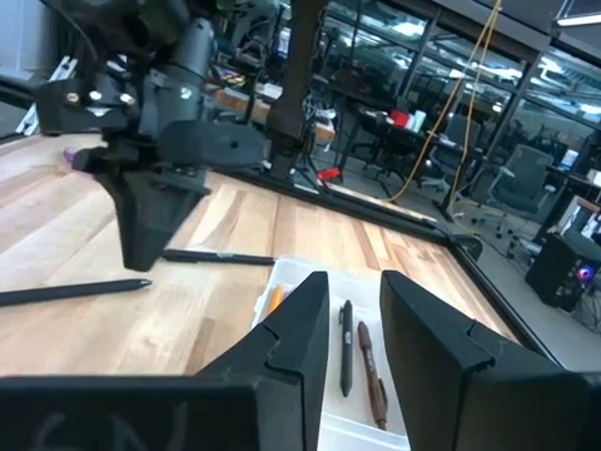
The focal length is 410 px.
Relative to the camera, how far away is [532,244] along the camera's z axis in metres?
3.66

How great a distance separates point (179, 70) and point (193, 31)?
32mm

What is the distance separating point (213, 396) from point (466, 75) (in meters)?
4.85

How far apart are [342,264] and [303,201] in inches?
8.68

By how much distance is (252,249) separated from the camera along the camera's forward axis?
20.61 inches

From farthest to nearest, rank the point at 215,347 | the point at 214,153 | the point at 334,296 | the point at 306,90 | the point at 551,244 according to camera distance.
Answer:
the point at 551,244
the point at 306,90
the point at 334,296
the point at 215,347
the point at 214,153

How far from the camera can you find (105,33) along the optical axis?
27.1 centimetres

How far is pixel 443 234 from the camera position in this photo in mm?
803

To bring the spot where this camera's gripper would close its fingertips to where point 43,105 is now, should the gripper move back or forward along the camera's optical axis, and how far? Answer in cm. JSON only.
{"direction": "forward", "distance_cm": 15.5}

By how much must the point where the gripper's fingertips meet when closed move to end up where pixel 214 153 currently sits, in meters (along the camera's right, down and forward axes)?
(-0.072, -0.064, 0.158)

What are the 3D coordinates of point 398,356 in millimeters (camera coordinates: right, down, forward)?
(22, 30, 91)

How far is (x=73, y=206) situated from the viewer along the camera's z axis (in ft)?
1.57

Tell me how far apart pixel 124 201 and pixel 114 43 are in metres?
0.11

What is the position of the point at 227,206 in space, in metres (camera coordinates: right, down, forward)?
(-0.109, -0.029, 0.622)

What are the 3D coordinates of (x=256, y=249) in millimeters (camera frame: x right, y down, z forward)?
(-56, 31, 527)

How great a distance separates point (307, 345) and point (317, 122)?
25.75 inches

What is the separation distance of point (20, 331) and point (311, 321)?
0.31 metres

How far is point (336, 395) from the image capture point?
0.34m

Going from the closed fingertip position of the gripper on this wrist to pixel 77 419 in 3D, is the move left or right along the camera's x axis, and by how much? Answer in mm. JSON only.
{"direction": "left", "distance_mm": 36}

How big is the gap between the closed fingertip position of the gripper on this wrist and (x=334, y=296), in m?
0.37

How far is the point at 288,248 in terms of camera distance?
56.1cm

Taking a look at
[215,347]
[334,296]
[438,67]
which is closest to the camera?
[215,347]

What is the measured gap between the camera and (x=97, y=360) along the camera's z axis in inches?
11.63

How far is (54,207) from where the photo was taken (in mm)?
463

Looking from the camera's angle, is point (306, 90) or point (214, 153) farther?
point (306, 90)

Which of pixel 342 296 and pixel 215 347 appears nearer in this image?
pixel 215 347

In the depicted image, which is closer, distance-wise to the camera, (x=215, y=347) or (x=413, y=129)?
(x=215, y=347)
